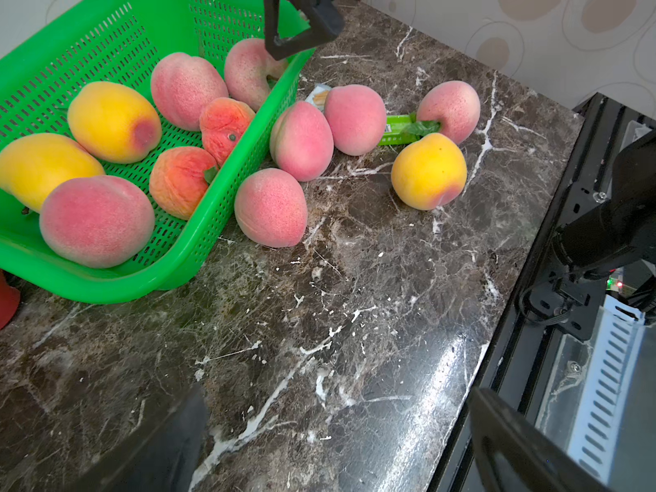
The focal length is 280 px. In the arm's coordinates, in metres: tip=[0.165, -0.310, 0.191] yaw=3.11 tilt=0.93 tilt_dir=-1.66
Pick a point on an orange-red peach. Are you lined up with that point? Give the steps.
Orange-red peach: pixel (177, 183)
Where the gripper would land if lowered straight down: (320, 393)
Error right in the image ≈ -0.142 m
Error up in the image ≈ 0.171 m
Image right, in the arm's axes = (cos(yaw), sin(yaw)) = (cos(3.11), sin(3.11)) = (-1.000, 0.032)
Image up, in the arm's axes = (-sin(yaw), cos(yaw)) = (-0.032, -1.000)
Move = error right × image right + error up × image up = -0.142 × (-1.000, 0.032) + 0.171 × (-0.032, -1.000) = (0.137, -0.176) m
New position = tip + move = (0.165, -0.310) + (0.137, -0.176) = (0.302, -0.486) m
Distance to move = √(0.137² + (-0.176)²) = 0.223 m
Lined up (within 0.02 m)? 0.223 ≥ 0.02, so no
